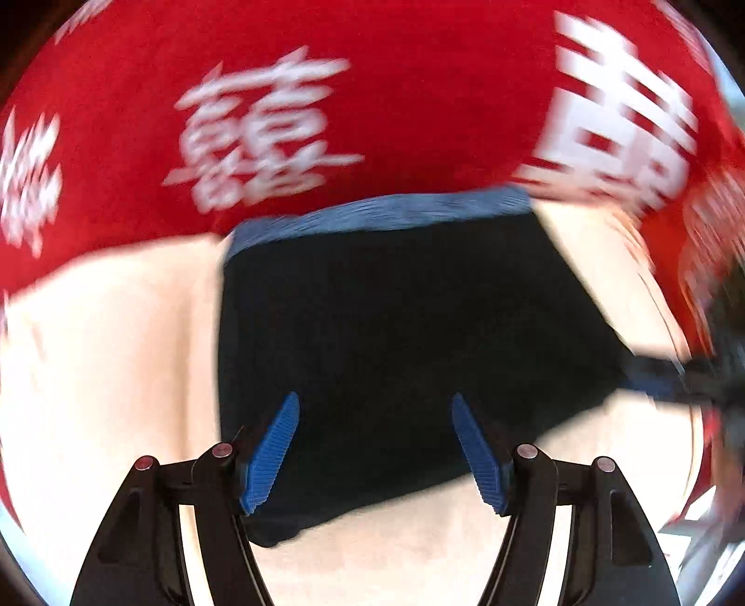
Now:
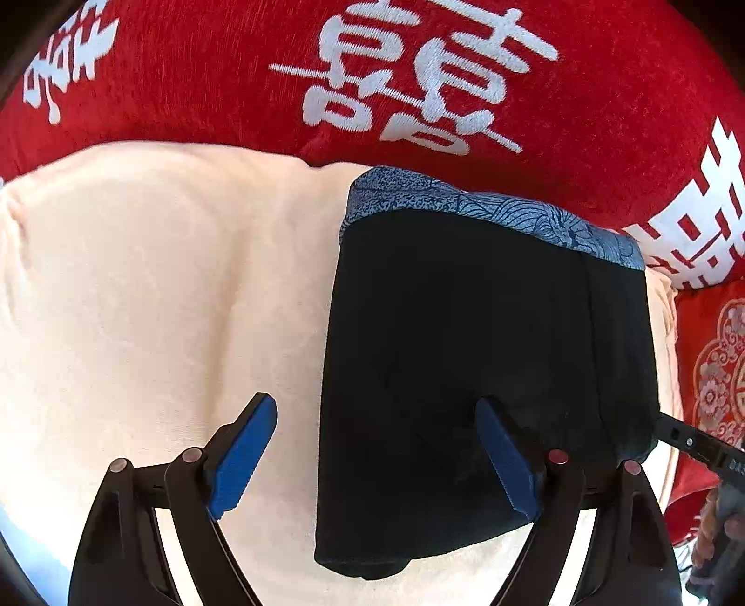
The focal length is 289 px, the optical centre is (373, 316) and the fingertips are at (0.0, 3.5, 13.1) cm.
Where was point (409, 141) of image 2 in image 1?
[270, 196]
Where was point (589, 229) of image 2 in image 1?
[446, 198]
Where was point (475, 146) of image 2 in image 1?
[325, 174]
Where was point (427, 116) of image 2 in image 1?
[271, 171]
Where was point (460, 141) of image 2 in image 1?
[307, 177]
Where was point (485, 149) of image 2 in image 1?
[335, 171]
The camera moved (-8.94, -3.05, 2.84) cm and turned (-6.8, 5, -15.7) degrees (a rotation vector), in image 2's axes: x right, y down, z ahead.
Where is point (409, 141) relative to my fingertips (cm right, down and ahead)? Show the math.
Match in image 1: (270, 196)
Lens distortion: too large to triangulate
Depth by eye: about 17.0 cm
Right of the camera: about 2.4 cm
Down from the camera: about -11.9 cm
Offset = (right, down, depth) - fingertips = (2.4, -11.9, 17.0) - (0.0, 3.5, 13.1) = (2.4, -15.4, 3.9) cm
Between the fingers? no
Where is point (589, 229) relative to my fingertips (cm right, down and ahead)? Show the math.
Match in image 1: (446, 198)
Lens distortion: too large to triangulate
Depth by eye: about 15.8 cm
Right of the camera: about 15.6 cm
Down from the camera: about -6.3 cm
Offset = (right, down, depth) - fingertips = (15.6, -6.3, 15.8) - (0.0, 3.5, 13.1) = (15.6, -9.8, 2.7) cm
Between the fingers? no
